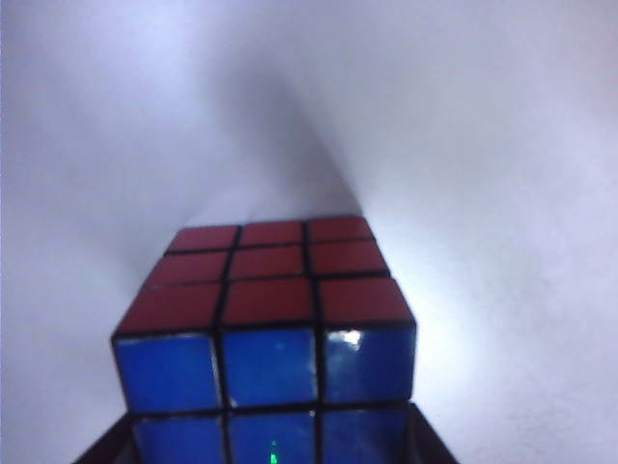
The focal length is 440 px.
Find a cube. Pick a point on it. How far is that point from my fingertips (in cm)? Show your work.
Where the fingertips would meet: at (274, 409), depth ≈ 9.5 cm
Cube: at (268, 340), depth ≈ 8.4 cm
Ahead = object depth - fingertip depth = 8.4 - 9.5 = -1.1 cm
Right of the fingertips ≈ 0.0 cm
Down from the fingertips ≈ -1.7 cm
Distance = √(ahead² + right² + down²) = √((-1.1)² + 0.0² + (-1.7)²) = 2.0 cm
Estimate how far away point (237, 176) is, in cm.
12.8
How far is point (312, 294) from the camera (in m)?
0.094
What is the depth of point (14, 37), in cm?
11.0
